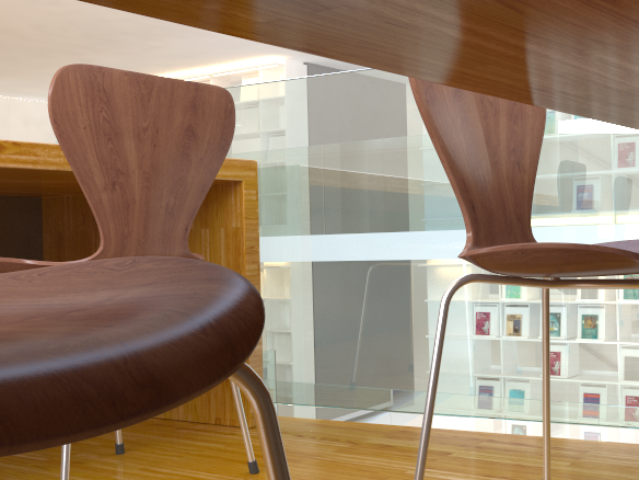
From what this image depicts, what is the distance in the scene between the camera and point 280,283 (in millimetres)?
2316

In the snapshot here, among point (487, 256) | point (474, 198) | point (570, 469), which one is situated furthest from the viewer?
point (570, 469)

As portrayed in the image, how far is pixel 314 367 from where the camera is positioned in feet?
7.43

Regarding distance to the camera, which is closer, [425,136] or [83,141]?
[83,141]

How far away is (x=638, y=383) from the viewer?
184 centimetres

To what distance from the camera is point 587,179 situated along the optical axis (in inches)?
74.5

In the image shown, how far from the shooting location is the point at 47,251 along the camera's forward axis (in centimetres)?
265

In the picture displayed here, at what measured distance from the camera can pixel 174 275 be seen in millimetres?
597

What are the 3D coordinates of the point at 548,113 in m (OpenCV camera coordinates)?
(0.46, -0.26, 1.94)

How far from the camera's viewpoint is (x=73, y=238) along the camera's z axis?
102 inches

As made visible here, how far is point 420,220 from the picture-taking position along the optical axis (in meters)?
2.10

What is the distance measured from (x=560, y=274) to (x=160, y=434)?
4.18ft

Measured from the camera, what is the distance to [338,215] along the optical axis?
2.22 meters

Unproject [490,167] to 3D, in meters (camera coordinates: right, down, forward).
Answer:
(0.24, -0.10, 1.36)

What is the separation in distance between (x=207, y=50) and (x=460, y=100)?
8.56 m

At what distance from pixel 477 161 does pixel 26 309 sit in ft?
2.71

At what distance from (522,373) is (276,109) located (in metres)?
0.85

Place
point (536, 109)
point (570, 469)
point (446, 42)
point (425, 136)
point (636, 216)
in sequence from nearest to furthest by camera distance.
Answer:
1. point (446, 42)
2. point (536, 109)
3. point (570, 469)
4. point (636, 216)
5. point (425, 136)

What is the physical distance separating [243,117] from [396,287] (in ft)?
1.91

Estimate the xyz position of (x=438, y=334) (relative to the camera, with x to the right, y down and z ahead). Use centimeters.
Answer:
(15, 12, 123)

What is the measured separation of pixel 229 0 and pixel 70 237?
2084 millimetres

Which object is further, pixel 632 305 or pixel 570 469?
pixel 632 305
